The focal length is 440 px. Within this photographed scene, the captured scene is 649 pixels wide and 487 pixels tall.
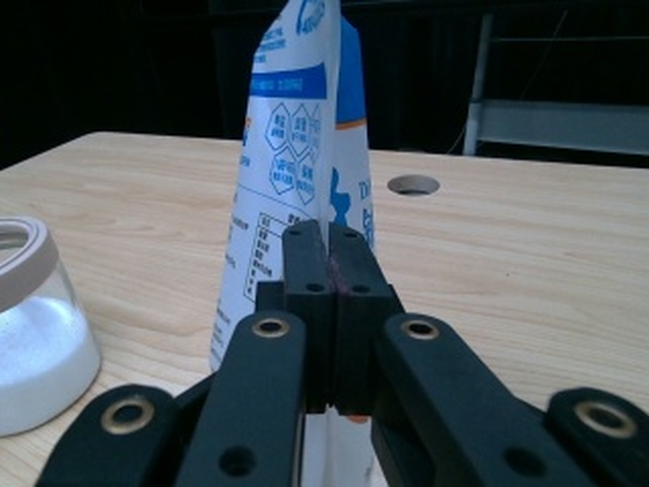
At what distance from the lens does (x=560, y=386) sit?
9.13 inches

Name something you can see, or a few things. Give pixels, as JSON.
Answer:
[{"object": "bag", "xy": [301, 130]}]

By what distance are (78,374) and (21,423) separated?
0.03 m

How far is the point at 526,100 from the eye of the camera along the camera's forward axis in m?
1.51

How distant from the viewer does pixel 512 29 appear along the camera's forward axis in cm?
146.5

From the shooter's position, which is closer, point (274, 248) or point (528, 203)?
point (274, 248)

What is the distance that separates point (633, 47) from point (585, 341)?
1.46 meters

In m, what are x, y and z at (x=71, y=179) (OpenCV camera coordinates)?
(-0.319, -0.081, 0.526)

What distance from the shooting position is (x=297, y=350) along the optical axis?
0.223ft

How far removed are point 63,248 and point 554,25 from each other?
1552mm

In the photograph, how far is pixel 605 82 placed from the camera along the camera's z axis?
1.42 m

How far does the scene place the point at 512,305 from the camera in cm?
28.6

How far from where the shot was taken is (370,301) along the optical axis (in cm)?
8.0

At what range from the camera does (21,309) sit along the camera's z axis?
19.3 cm

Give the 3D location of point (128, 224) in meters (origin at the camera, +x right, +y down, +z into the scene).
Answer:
(-0.191, -0.019, 0.413)

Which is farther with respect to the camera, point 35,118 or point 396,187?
point 35,118

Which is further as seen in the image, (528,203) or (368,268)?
(528,203)
